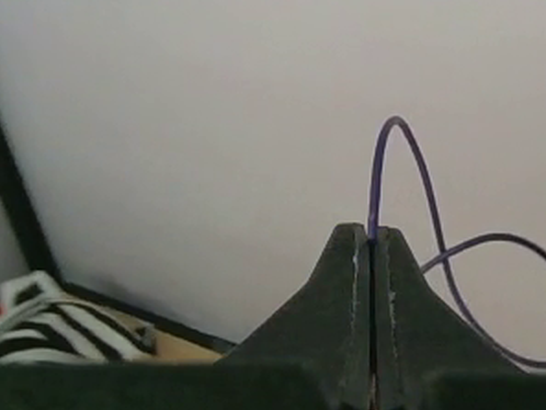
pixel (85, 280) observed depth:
44.3 inches
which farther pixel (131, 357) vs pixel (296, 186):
pixel (131, 357)
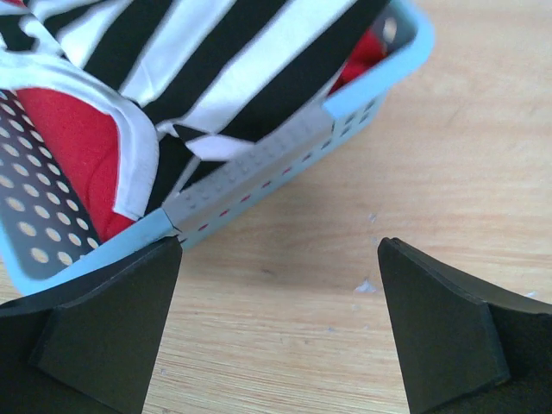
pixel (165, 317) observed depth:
5.2 inches
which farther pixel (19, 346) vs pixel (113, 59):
pixel (113, 59)
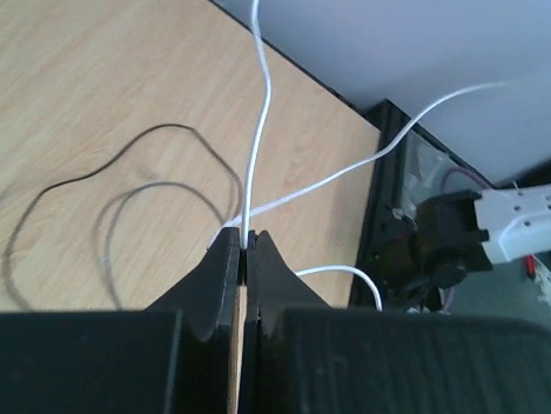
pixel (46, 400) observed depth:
1.2 inches
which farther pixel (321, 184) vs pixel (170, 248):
pixel (321, 184)
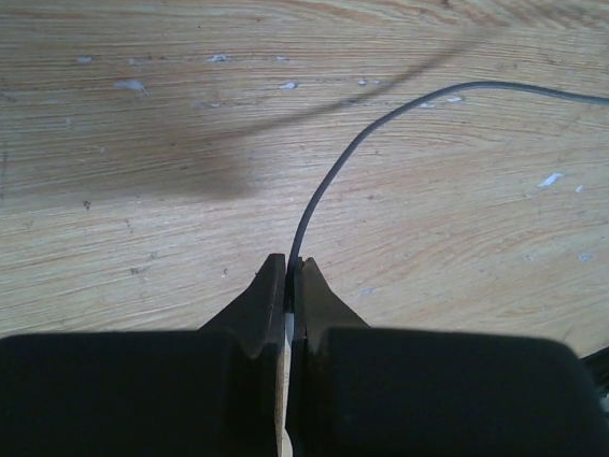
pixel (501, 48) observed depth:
7.0 inches
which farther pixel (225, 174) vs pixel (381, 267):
pixel (381, 267)
